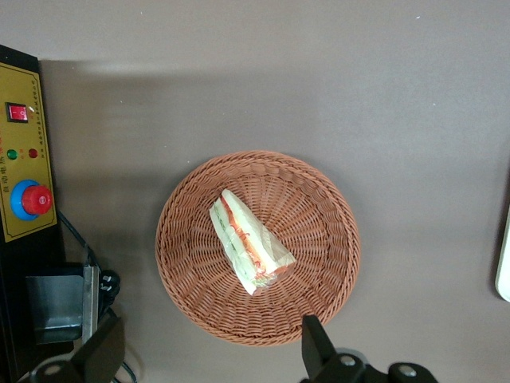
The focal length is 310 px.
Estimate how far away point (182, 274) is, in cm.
47.5
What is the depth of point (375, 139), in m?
0.452
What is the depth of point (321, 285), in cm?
47.6
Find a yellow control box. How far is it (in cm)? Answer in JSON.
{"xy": [25, 175], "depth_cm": 42.6}
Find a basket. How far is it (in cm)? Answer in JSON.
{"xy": [183, 271], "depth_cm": 47.8}
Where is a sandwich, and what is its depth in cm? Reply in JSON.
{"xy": [251, 244], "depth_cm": 38.5}
